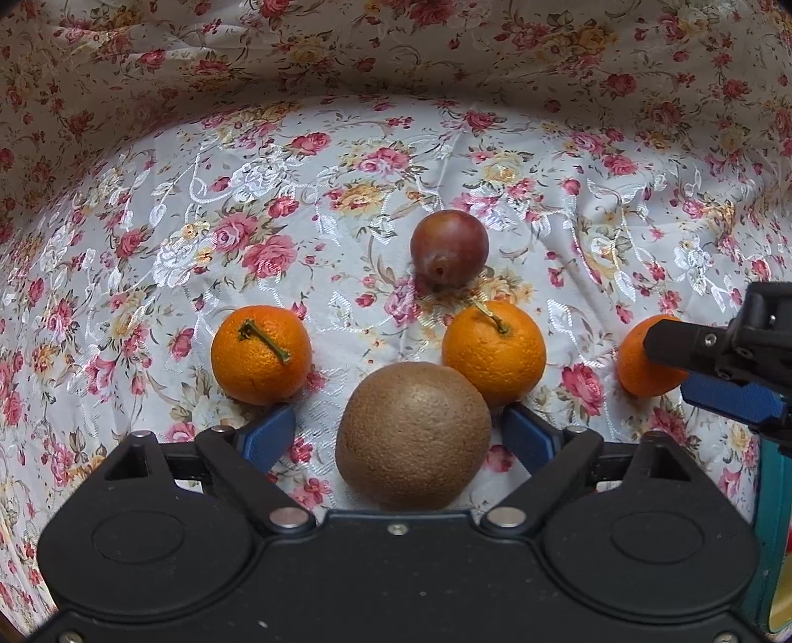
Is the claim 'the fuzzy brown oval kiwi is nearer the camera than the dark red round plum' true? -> yes
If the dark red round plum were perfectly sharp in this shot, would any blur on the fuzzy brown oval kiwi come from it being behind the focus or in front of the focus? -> in front of the focus
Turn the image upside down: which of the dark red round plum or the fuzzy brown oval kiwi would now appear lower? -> the dark red round plum
